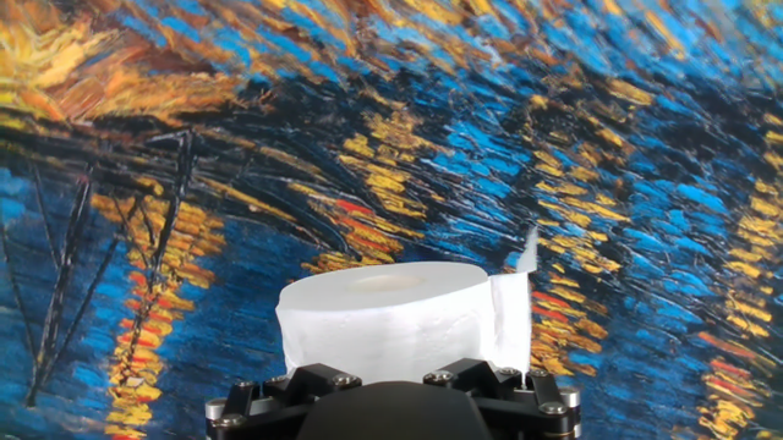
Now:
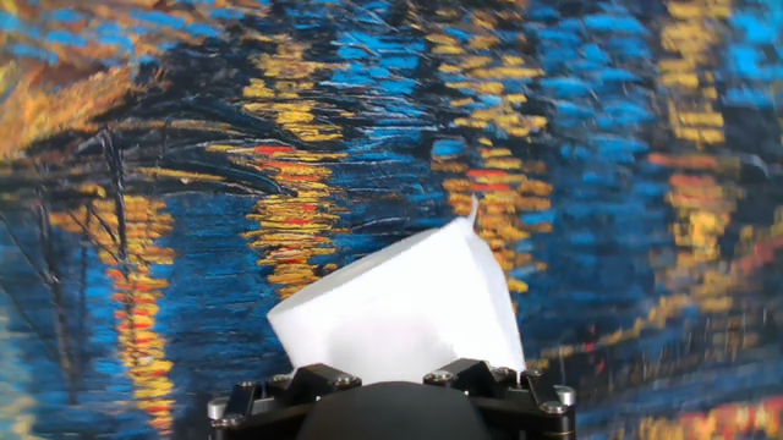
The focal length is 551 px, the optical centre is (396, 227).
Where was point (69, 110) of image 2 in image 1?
[157, 97]
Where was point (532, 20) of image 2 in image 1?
[632, 169]
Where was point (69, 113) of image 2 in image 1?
[156, 100]
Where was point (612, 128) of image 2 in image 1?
[675, 294]
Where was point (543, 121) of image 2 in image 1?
[617, 266]
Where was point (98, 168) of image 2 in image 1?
[165, 165]
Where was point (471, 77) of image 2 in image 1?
[563, 202]
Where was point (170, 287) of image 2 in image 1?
[194, 312]
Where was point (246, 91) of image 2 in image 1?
[347, 143]
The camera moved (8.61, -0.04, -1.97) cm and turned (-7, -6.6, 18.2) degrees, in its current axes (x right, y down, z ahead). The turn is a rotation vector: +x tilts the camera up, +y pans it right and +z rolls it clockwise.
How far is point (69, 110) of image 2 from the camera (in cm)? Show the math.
Same point in image 1: (157, 97)
Lens distortion: small
Corrected for the turn = (157, 97) rotated by (7, 6.6, -18.2) degrees = (185, 104)
Parallax in x = 185 - 69 = 116 px
Pixels from centre = 185 - 396 = -211 px
Depth = (focal length * move right - pixels from centre * move ahead) / parallax = (551 * 8.61 - (-211) * (-1.97)) / 116 = (4744.11 - 415.67) / 116 = 4328.44 / 116 = 37.3 cm
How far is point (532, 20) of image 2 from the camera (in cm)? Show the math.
Same point in image 1: (632, 169)
Lens distortion: small
Corrected for the turn = (632, 169) rotated by (7, 6.6, -18.2) degrees = (674, 7)
Parallax in x = 674 - 532 = 142 px
Pixels from centre = 674 - 396 = 278 px
Depth = (focal length * move right - pixels from centre * move ahead) / parallax = (551 * 8.61 - 278 * (-1.97)) / 142 = (4744.11 - (-547.66)) / 142 = 5291.77 / 142 = 37.3 cm
